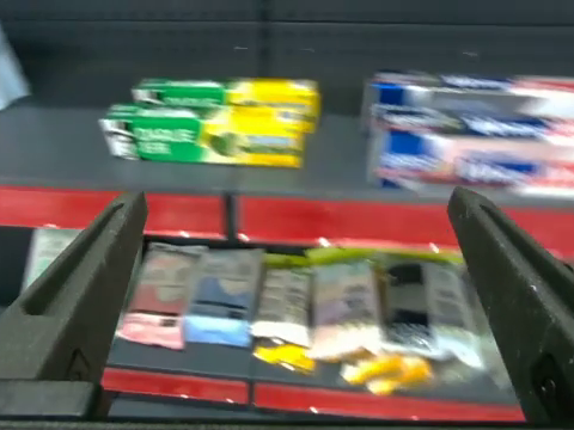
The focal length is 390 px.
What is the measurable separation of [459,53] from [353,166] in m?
0.289

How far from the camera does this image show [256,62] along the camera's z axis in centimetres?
55.7

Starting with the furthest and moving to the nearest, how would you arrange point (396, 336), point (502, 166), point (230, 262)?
1. point (230, 262)
2. point (396, 336)
3. point (502, 166)

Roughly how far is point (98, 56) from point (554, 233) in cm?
59.4

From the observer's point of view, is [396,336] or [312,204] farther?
[396,336]

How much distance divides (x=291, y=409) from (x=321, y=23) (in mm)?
582

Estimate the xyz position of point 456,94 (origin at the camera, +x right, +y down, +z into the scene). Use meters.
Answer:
(0.155, -0.111, 0.377)

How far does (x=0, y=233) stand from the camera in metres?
0.858

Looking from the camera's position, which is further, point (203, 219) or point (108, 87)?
point (108, 87)

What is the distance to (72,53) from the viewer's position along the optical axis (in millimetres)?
561

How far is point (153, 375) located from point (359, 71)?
1.878 feet

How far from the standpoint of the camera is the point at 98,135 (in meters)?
0.417

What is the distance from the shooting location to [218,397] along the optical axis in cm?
65.5

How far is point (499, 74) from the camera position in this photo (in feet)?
1.788

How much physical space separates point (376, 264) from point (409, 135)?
0.413 meters

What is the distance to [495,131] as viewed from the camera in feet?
1.050

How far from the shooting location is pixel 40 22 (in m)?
0.543

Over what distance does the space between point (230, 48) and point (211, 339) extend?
0.468 m

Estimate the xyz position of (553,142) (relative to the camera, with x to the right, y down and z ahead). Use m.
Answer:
(0.201, -0.055, 0.315)

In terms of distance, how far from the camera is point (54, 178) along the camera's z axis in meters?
0.362

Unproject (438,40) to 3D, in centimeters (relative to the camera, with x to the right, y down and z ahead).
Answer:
(19.5, -22.8, 53.0)

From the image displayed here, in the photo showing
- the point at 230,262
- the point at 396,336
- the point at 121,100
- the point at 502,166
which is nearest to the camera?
the point at 502,166

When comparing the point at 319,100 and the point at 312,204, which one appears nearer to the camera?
the point at 312,204
